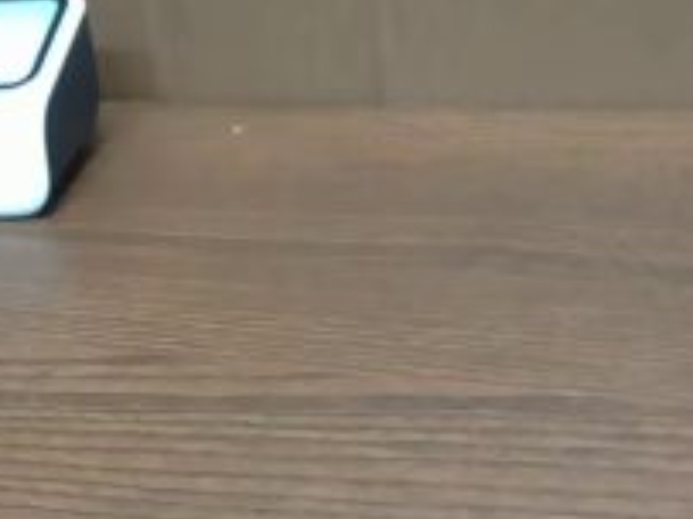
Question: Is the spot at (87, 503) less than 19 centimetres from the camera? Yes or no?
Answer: no

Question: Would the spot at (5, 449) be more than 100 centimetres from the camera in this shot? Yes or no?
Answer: no

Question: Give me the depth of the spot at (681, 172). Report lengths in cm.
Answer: Maybe 54.7 centimetres.

